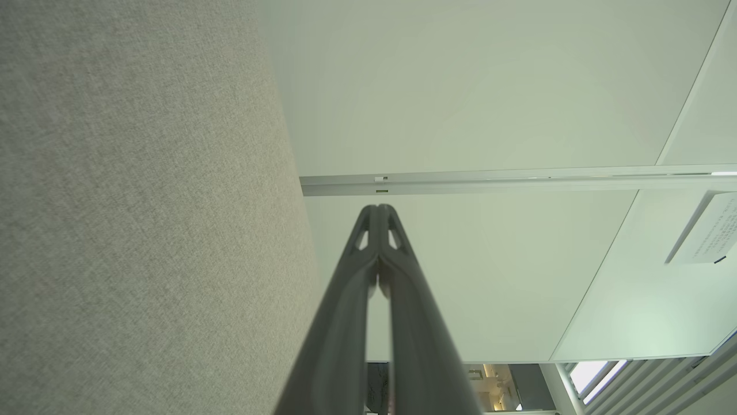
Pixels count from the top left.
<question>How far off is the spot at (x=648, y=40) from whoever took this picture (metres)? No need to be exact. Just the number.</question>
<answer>0.58</answer>
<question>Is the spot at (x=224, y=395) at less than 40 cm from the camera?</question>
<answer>yep</answer>
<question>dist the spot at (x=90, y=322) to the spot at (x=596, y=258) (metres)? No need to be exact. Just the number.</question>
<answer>1.19</answer>
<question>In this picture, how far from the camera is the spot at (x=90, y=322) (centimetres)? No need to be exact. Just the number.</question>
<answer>13</answer>
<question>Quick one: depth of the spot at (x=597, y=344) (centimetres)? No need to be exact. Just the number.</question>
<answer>114</answer>
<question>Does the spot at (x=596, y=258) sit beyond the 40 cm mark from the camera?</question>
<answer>yep</answer>
